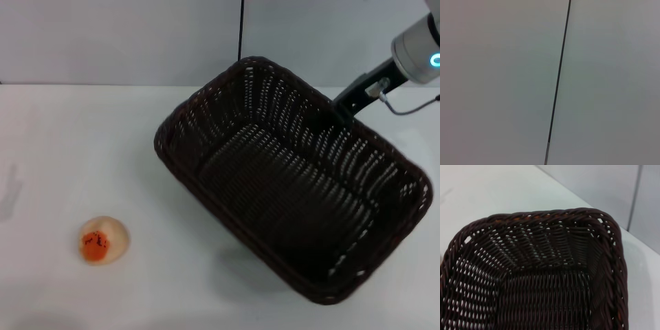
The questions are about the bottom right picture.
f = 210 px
Give me the range from the camera to pixel column 568, row 266. -> approximately 363 millimetres
